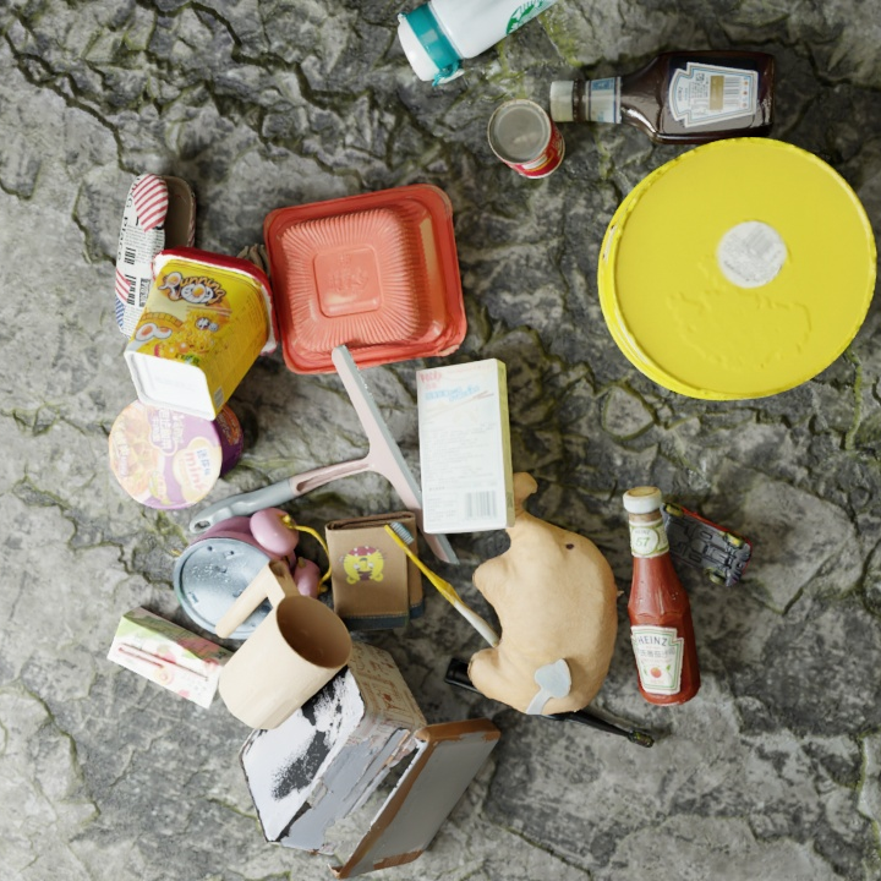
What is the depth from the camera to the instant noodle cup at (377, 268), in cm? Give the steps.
Edges: (274, 295), (459, 268)
Real size across the view ≈ 17.5 cm
Apparent size = √((459 − 274)² + (295 − 268)²) = 187 px
Focal length ≈ 1120 px
Depth = focal length × real size / apparent size = 1120 × 17.5 / 187 = 104.8 cm
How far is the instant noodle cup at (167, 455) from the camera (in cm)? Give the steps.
Edges: (108, 453), (242, 453)
Real size across the view ≈ 13.0 cm
Apparent size = 242 − 108 = 134 px
Depth = focal length × real size / apparent size = 1120 × 13.0 / 134 = 108.7 cm
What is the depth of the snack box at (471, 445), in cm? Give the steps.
Edges: (459, 363), (468, 533)
Real size across the view ≈ 15.9 cm
Apparent size = √((468 − 459)² + (533 − 363)²) = 170 px
Depth = focal length × real size / apparent size = 1120 × 15.9 / 170 = 104.8 cm
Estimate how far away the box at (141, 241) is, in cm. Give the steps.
Edges: (154, 174), (130, 335)
Real size across the view ≈ 15.7 cm
Apparent size = √((154 − 130)² + (335 − 174)²) = 163 px
Depth = focal length × real size / apparent size = 1120 × 15.7 / 163 = 107.9 cm
